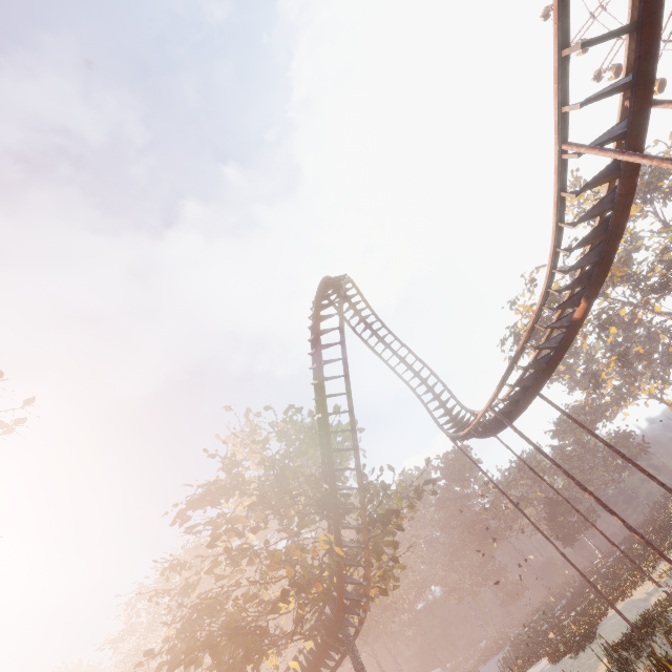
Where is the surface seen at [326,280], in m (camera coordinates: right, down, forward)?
(-0.64, -3.51, 21.42)

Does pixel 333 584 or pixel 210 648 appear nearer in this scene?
pixel 210 648

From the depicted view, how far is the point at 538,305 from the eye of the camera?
11.0 m

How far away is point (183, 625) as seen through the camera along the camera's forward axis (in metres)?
16.0

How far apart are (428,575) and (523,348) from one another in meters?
86.0

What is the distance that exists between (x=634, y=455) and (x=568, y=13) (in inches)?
2907

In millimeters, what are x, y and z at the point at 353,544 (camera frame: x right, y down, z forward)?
(837, 10070, 16234)

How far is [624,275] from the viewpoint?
38125mm

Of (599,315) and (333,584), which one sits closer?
(333,584)

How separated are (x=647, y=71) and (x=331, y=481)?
54.8 ft

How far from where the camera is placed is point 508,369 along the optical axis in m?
12.5

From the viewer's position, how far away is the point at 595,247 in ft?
32.3

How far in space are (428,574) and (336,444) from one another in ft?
230

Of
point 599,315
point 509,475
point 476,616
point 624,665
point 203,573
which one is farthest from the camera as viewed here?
point 476,616

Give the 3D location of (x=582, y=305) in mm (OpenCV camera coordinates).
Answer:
(7906, -995, 10789)

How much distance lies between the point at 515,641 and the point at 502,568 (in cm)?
2124

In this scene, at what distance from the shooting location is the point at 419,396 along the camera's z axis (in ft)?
87.0

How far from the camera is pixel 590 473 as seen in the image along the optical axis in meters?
57.6

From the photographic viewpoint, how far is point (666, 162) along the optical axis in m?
6.02

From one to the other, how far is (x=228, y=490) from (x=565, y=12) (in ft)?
73.3

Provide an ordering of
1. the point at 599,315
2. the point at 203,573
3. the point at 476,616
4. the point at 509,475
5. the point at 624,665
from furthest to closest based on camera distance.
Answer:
the point at 476,616, the point at 509,475, the point at 599,315, the point at 203,573, the point at 624,665

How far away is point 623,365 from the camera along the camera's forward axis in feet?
140

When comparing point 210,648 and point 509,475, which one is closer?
point 210,648
